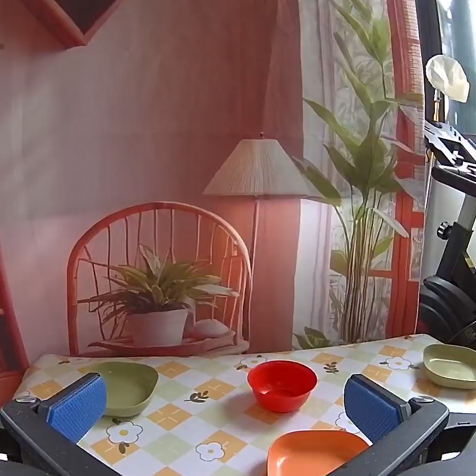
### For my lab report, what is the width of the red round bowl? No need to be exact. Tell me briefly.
That'd be about 113 mm.

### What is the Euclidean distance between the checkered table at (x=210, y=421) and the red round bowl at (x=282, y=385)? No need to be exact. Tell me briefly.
Around 152 mm.

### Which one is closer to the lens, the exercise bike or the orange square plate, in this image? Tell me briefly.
The orange square plate, by the look of it.

